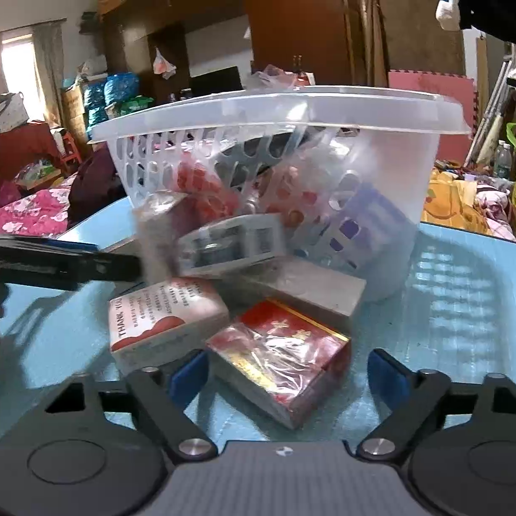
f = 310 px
A gripper closing on the red cellophane-wrapped box needs an opening of about 5 centimeters.
Comparing the red cellophane-wrapped box and the blue bag seen at (121,87), the more distant object is the blue bag.
The red cellophane-wrapped box seen at (282,358) lies at a distance from the blue bag seen at (121,87) of about 330 centimeters.
